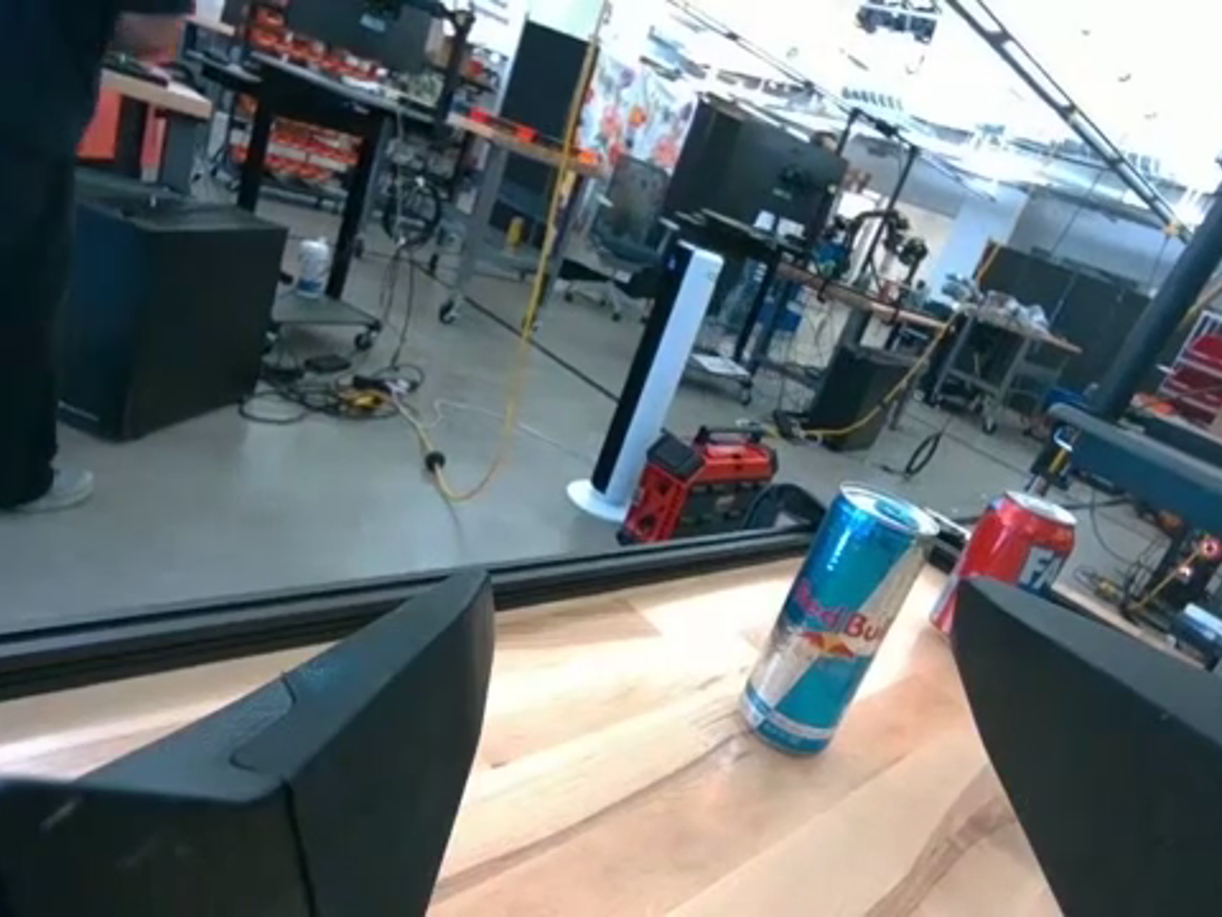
**Question:** Width across the blue-and-silver slim can, please.
**Answer:** 1.9 inches.

**Question:** What's the overall length of the blue-and-silver slim can?
**Answer:** 5.4 inches.

